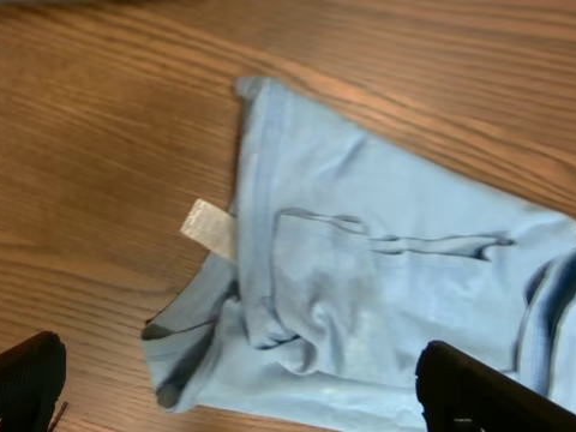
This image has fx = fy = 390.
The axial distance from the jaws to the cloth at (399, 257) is 15.5 centimetres.
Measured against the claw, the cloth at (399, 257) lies right.
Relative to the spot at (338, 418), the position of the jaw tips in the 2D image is higher.
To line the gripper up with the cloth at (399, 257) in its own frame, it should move 10.6 centimetres to the right and 6.9 centimetres down.
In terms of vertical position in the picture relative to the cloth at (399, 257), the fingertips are further down.
